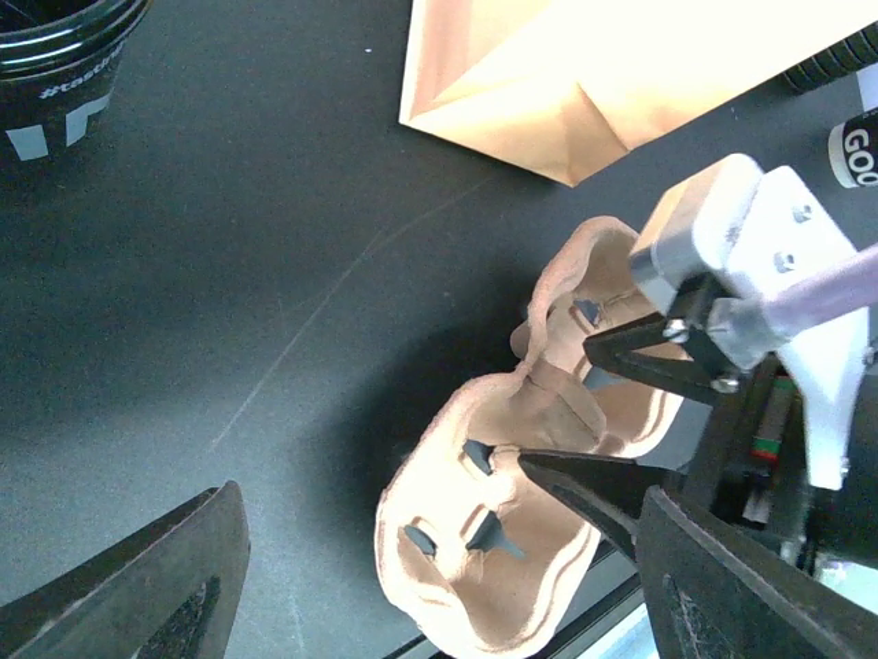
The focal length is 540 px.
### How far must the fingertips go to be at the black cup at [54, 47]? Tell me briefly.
11.8 centimeters.

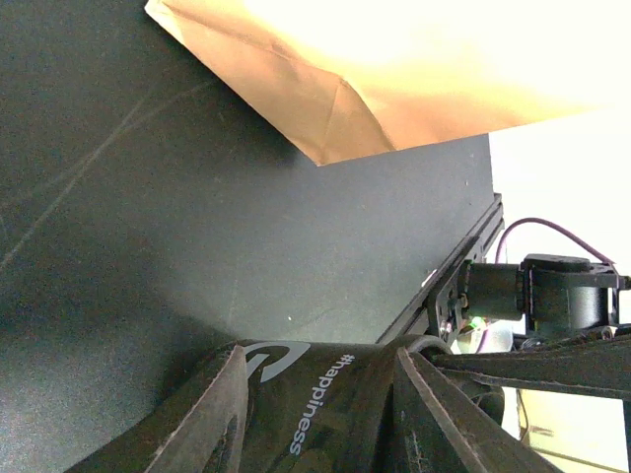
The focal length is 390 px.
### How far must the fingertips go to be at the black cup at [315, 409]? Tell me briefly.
1.4 centimeters.

